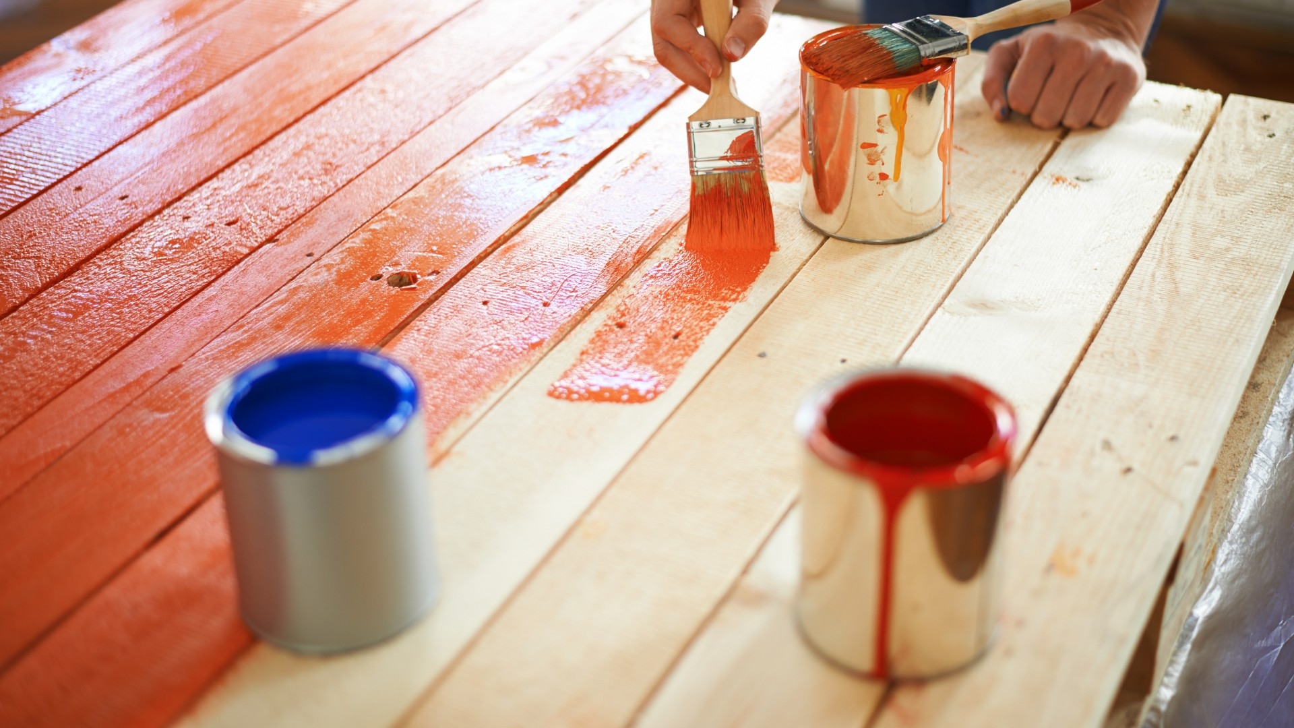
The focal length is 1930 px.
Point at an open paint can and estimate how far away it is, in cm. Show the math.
Location: (902, 521)
Edge pixels: (891, 677), (910, 371)
Size in pixels = sqrt((910 - 891)**2 + (677 - 371)**2) = 307 px
True size ~ 14.9 cm
Distance = focal length * true size / size in pixels = 1930 * 14.9 / 307 = 93.7 cm
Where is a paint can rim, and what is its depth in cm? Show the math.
Location: (309, 453)
Edge pixels: (203, 422), (416, 394)
Size in pixels = sqrt((416 - 203)**2 + (422 - 394)**2) = 215 px
True size ~ 10.5 cm
Distance = focal length * true size / size in pixels = 1930 * 10.5 / 215 = 94.3 cm
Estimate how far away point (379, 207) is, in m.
1.36
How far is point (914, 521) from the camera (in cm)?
91.1
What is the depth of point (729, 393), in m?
1.15
